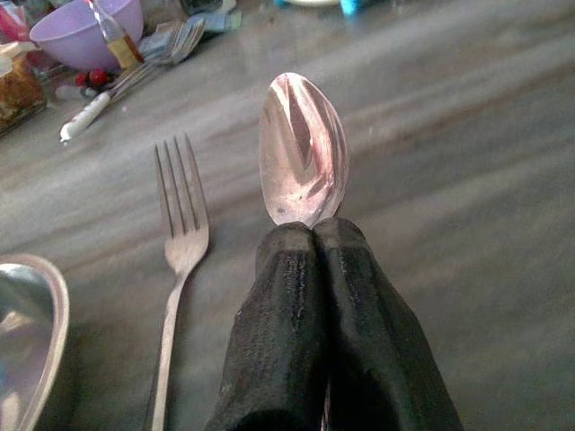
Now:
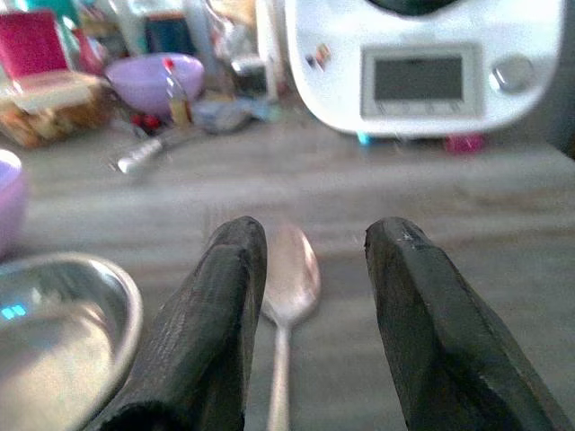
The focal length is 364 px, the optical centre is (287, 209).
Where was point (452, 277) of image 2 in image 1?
on the gripper
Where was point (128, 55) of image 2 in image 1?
[53, 9]
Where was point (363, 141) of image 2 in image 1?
[349, 10]
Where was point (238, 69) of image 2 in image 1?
out of view
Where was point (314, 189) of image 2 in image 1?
hidden
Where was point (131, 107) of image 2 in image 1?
[73, 67]
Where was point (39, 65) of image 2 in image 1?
out of view
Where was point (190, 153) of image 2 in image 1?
[146, 96]
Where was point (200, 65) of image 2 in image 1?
out of view
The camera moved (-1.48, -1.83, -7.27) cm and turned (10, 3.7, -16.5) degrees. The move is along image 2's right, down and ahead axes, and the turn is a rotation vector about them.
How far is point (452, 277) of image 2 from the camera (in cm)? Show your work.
Match in image 1: it moves with the camera, so can't triangulate
Estimated depth ≈ 6.8 cm
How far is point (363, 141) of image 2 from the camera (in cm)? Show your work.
Match in image 1: (349, 10)
Lens distortion: small
With the camera's turn undone = (349, 10) rotated by (-10, -3.7, 16.5) degrees = (363, 107)
Shift in y = 107 − 141 = -34 px
Pixels from centre = 107 − 209 = -102 px
Depth = (focal length × move down − pixels from centre × move ahead) ÷ shift = (364 × (-1.83) − (-102) × (-7.27)) ÷ (-34) = (-666.12 − 741.54) ÷ (-34) = -1407.66 ÷ (-34) = 41.4 cm
